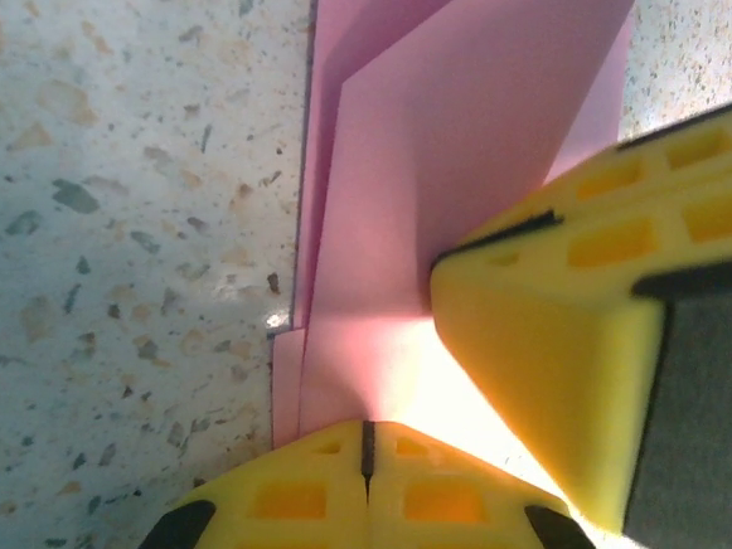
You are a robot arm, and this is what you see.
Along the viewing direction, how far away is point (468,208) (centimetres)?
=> 9.7 cm.
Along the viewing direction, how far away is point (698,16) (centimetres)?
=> 15.1 cm.
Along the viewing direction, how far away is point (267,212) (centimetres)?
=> 7.2 cm.
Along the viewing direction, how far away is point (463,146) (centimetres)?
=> 9.2 cm.
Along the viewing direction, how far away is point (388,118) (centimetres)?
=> 8.0 cm.
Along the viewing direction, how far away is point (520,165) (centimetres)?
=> 10.6 cm.
